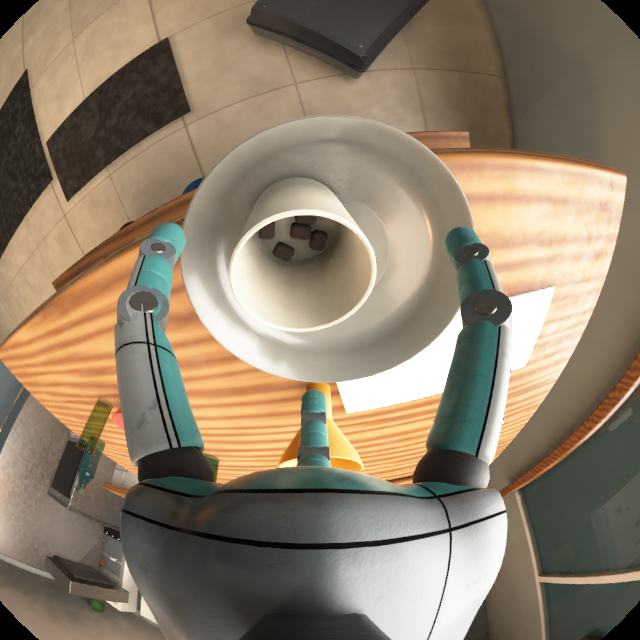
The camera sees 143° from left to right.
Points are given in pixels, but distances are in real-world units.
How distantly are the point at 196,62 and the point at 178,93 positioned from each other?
0.162 meters

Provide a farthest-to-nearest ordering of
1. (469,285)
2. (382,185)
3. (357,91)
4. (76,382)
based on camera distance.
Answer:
(357,91) → (76,382) → (382,185) → (469,285)

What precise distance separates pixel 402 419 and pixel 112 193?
61.51 inches

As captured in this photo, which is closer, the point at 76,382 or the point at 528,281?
the point at 528,281

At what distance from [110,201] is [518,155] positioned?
157.9 centimetres

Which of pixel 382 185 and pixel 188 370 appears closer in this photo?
pixel 382 185

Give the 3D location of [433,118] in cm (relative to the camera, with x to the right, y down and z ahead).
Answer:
(49.0, -86.9, 79.1)

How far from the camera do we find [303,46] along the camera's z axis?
0.526 m

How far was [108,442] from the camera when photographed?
0.604 metres

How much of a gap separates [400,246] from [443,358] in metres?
0.195

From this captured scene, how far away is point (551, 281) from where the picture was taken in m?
0.258

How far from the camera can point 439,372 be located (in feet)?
1.165

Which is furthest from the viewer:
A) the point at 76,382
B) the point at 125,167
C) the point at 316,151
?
the point at 125,167

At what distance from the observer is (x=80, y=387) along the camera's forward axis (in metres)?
0.395

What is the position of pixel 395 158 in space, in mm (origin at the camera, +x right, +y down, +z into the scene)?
(55, -117, 155)

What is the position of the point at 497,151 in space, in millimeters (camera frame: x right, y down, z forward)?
(187, -177, 183)

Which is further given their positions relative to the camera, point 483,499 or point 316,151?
point 316,151

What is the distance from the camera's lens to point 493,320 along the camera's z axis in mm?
63

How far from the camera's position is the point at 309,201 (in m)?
0.125

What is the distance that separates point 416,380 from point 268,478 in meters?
0.374

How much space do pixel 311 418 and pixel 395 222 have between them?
0.174 metres

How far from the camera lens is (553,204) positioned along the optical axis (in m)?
0.191

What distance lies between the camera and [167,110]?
2.301ft
